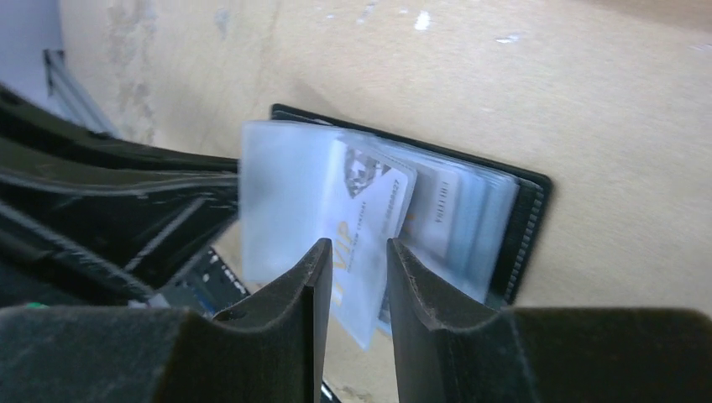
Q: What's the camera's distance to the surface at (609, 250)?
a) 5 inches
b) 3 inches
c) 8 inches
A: a
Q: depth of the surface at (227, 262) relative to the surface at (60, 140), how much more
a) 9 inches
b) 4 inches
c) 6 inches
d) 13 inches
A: c
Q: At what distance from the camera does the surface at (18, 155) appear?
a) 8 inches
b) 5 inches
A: b
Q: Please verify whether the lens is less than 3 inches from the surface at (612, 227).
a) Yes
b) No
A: b
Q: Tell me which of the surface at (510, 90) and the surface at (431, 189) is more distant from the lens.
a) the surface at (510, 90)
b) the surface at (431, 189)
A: b
